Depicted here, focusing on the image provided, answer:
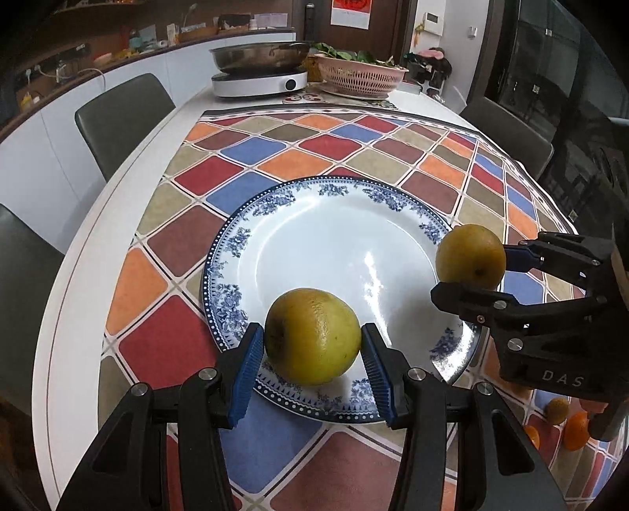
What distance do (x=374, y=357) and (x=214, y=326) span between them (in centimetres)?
9.7

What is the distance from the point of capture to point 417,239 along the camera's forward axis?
199 millimetres

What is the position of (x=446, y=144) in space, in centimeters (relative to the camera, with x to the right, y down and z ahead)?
(25.5, -23.4, 36.6)

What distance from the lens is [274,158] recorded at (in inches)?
10.90

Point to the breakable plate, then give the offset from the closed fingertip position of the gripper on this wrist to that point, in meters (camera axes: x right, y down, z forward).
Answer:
(315,189), offset (0.003, -0.109, 0.091)

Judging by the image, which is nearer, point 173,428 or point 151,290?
point 173,428

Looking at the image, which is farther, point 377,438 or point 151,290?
point 151,290

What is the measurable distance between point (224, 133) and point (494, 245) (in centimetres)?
38.7

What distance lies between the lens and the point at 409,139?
1.141 feet

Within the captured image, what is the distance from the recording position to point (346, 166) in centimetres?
27.1

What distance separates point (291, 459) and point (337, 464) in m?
0.027

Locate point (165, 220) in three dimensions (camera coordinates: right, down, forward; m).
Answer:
(-0.147, -0.047, 0.207)

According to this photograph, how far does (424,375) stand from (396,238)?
14.7 centimetres

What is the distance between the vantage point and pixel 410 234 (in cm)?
20.3

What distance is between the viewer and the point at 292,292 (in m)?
0.108

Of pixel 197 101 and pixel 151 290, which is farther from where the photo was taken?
pixel 197 101

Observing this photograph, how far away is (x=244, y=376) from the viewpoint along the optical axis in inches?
3.05

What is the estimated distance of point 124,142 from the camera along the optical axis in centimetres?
41.1
